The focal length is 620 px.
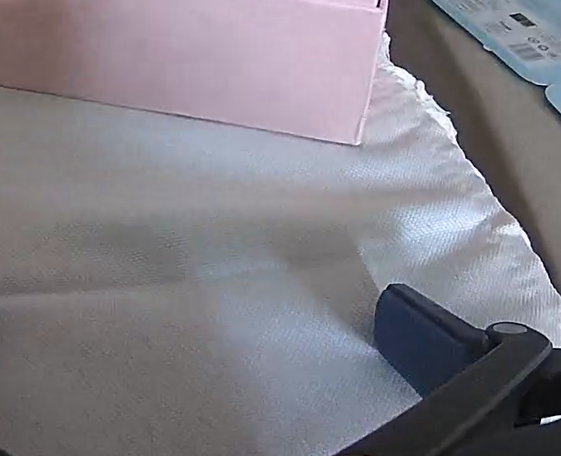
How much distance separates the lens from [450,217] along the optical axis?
0.184 meters

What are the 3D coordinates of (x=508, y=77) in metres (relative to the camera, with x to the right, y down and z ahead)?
(0.174, -0.106, 0.434)

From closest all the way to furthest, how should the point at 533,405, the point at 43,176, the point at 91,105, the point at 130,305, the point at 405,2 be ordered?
1. the point at 533,405
2. the point at 130,305
3. the point at 43,176
4. the point at 91,105
5. the point at 405,2

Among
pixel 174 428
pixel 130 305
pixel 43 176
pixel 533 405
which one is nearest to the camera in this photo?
pixel 533 405

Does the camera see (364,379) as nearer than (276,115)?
Yes

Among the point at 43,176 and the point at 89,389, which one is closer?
the point at 89,389

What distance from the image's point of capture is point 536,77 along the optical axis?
0.425m

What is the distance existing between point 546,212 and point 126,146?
255mm

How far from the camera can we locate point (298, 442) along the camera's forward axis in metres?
0.132

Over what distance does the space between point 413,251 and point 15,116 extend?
0.139 meters

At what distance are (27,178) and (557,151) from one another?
0.324 meters

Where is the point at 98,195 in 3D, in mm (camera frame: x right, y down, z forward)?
(-53, -9, 178)

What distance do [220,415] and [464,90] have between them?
1.196 feet

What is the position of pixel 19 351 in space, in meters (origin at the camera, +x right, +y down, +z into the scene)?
(-0.061, 0.031, 0.137)

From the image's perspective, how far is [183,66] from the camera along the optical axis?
192 millimetres

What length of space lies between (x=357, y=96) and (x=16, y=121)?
11.5cm

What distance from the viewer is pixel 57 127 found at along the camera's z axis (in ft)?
0.648

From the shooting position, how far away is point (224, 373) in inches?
5.59

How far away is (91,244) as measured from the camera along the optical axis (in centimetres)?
16.4

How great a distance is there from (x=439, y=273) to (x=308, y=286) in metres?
0.038

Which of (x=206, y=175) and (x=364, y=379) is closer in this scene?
(x=364, y=379)

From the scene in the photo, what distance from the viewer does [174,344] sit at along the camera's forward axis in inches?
5.75

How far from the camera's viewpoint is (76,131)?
197 millimetres
